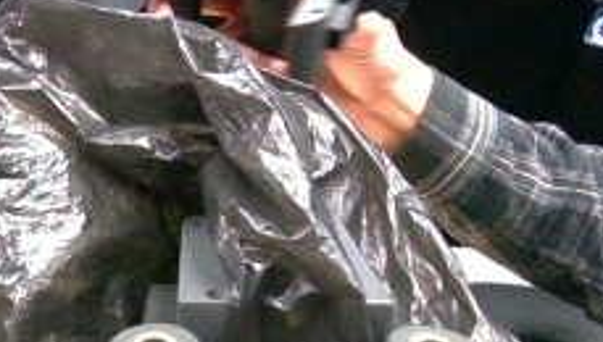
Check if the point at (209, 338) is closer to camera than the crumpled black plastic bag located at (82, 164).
Yes.
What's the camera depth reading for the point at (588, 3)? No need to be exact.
The camera is 132 centimetres from the point at (588, 3).
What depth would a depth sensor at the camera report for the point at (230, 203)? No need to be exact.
I'd estimate 9 centimetres.
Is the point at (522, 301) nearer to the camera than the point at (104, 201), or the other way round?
It looks like the point at (104, 201) is nearer.
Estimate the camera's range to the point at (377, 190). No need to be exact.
The point at (377, 190) sits about 12 centimetres away.
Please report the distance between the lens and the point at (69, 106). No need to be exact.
The point at (69, 106) sits about 12 centimetres away.
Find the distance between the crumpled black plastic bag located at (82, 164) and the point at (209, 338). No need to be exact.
~5 centimetres
